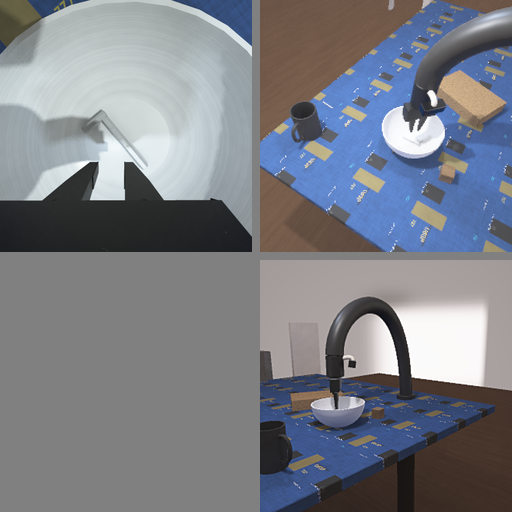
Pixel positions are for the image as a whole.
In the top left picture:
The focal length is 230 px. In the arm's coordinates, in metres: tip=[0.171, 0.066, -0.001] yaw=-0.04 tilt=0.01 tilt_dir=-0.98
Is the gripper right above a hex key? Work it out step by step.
Hex key: at (117, 135)
Spot straight below the gripper: (114, 149)
Gap right in the picture ≈ 0.002 m
Gap up in the picture ≈ 0.014 m
Picture right, in the arm's axes = (cos(yaw), sin(yaw)) = (cos(-0.04), sin(-0.04)) = (0.999, -0.040)
Picture up, in the arm's axes = (-sin(yaw), cos(yaw)) = (0.040, 0.999)
Move = gap right · picture right + gap up · picture up = 0.002 · (0.999, -0.040) + 0.014 · (0.040, 0.999) = (0.003, 0.014) m
Target = tip + move = (0.171, 0.066) + (0.003, 0.014) = (0.174, 0.080) m
Distance to move = √(0.003² + 0.014²) = 0.014 m
Lined up (within 0.02 m)? 0.014 < 0.02, so yes
